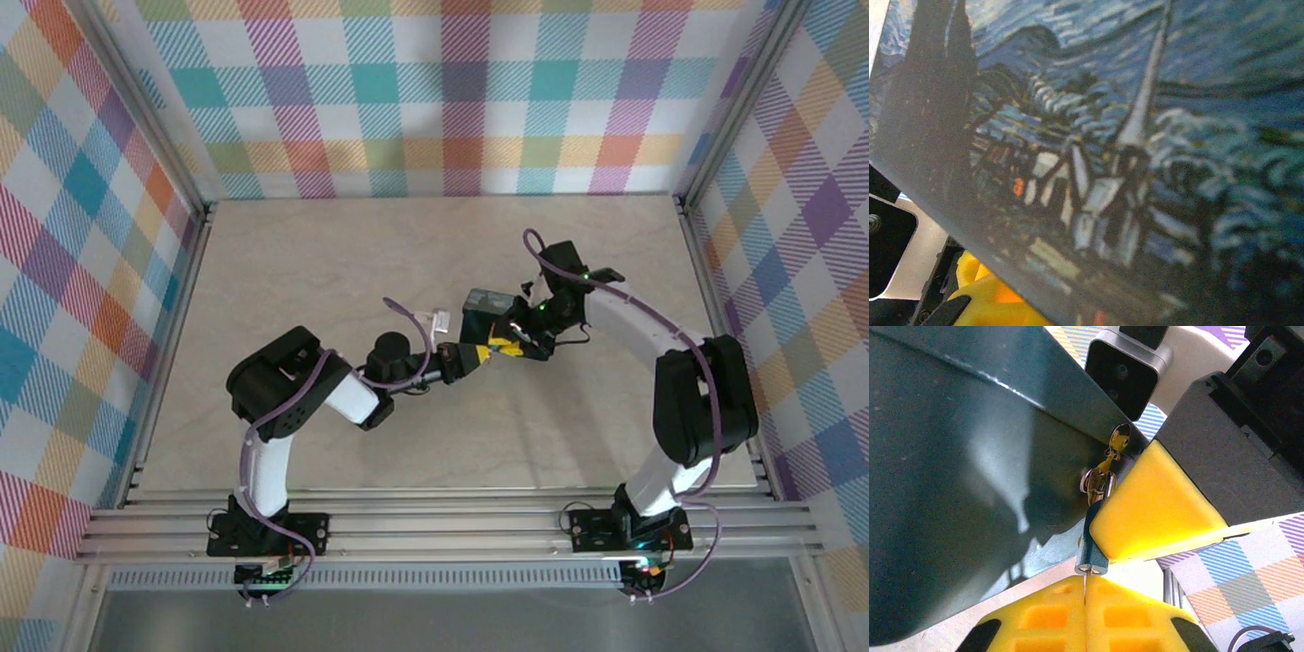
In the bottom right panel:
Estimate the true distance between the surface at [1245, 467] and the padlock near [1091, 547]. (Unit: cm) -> 5.8 cm
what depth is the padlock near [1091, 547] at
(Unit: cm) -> 9.4 cm
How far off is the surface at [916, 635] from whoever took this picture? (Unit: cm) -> 13.0 cm
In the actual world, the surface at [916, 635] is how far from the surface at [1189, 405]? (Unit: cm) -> 16.1 cm
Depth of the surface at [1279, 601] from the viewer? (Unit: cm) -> 59.1 cm
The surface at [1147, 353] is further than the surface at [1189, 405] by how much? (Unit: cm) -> 4.2 cm
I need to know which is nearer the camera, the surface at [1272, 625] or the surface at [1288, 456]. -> The surface at [1288, 456]
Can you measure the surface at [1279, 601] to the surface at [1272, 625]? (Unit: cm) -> 6.4 cm
